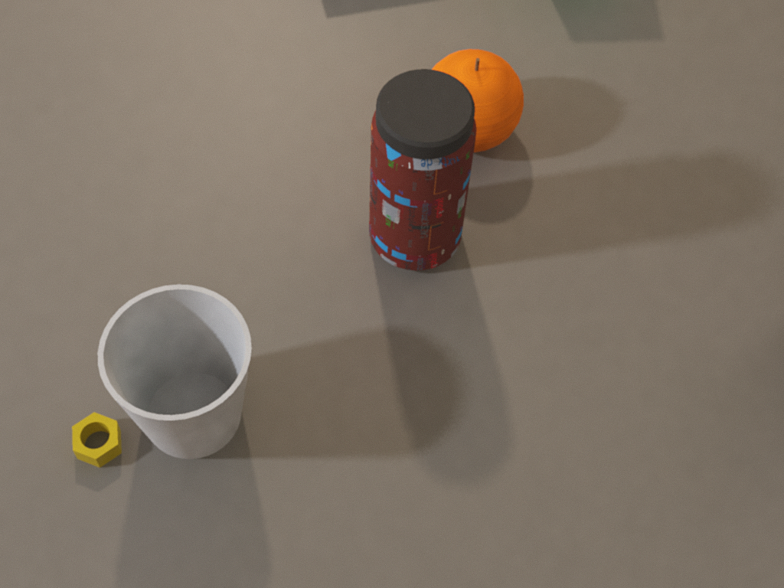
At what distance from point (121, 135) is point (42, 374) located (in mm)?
183

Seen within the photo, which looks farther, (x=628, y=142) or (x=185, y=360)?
(x=628, y=142)

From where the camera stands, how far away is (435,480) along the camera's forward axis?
70.0 centimetres

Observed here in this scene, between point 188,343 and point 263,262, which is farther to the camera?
point 263,262

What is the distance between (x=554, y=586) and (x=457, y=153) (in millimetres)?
248

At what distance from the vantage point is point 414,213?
0.71 m

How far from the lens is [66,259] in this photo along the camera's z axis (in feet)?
2.52

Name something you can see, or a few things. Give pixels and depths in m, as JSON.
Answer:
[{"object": "cup", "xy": [178, 367], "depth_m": 0.719}]

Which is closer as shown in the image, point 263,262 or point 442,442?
point 442,442

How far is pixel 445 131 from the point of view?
659mm

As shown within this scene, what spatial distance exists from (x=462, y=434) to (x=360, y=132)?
0.759ft

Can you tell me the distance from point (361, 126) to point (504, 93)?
0.11 meters

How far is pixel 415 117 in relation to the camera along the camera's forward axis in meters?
0.66

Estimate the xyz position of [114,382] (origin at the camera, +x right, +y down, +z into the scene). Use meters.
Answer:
(-0.150, 0.048, 0.651)

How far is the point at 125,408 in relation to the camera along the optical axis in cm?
62.9

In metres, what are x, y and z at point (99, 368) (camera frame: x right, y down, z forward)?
(-0.155, 0.040, 0.638)

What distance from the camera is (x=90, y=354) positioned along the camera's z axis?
28.94 inches

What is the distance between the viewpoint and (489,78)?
2.533 ft
